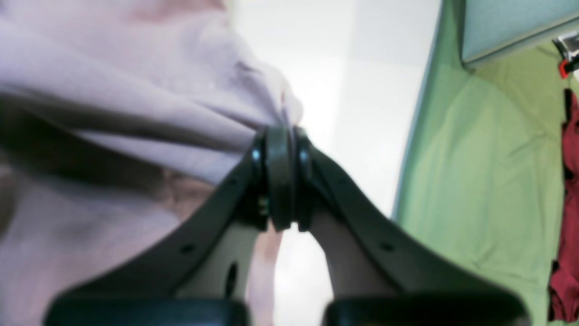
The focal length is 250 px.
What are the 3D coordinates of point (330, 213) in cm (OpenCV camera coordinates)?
(1.3, 1.6, 7.8)

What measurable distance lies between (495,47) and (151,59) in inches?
14.42

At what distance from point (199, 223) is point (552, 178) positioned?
1.865 feet

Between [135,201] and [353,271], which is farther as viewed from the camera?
[135,201]

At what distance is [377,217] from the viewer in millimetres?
69

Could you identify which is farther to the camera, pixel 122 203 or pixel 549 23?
pixel 549 23

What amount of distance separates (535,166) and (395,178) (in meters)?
0.298

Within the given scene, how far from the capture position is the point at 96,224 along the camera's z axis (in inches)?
5.43

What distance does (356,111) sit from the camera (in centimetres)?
24.7

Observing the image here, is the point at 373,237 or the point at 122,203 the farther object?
the point at 122,203

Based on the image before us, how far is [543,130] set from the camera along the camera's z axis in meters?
0.402

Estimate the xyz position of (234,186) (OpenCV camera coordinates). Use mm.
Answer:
(-19, 8, 84)

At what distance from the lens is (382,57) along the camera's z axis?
26.8 cm

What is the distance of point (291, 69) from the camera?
0.221 metres

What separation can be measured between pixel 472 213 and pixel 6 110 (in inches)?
16.51

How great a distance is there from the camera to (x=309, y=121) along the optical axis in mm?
223

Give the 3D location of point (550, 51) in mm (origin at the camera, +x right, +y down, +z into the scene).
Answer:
(473, -203, 441)

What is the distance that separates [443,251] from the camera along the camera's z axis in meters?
0.274

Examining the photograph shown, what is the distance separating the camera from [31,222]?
128 millimetres

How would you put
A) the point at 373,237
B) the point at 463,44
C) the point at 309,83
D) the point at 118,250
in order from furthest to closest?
the point at 463,44, the point at 309,83, the point at 118,250, the point at 373,237

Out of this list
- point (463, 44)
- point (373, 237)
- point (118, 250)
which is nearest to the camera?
point (373, 237)

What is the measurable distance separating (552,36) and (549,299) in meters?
0.377

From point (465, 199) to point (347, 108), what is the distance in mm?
193
